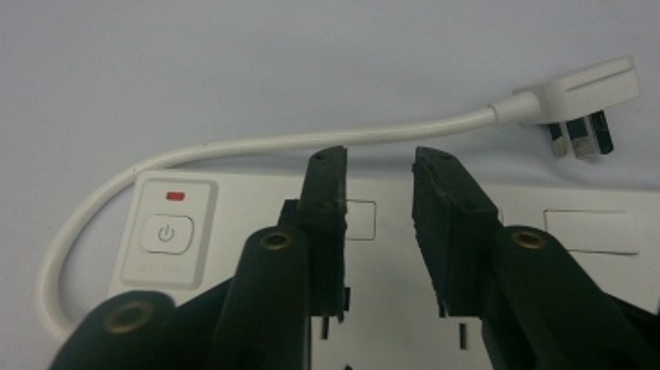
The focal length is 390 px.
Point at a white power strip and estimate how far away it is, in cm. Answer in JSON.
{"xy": [648, 239], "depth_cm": 13.0}
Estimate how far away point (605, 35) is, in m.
0.189
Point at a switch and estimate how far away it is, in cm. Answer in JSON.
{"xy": [168, 230], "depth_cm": 13.9}
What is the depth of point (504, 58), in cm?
18.8
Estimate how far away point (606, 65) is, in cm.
14.1
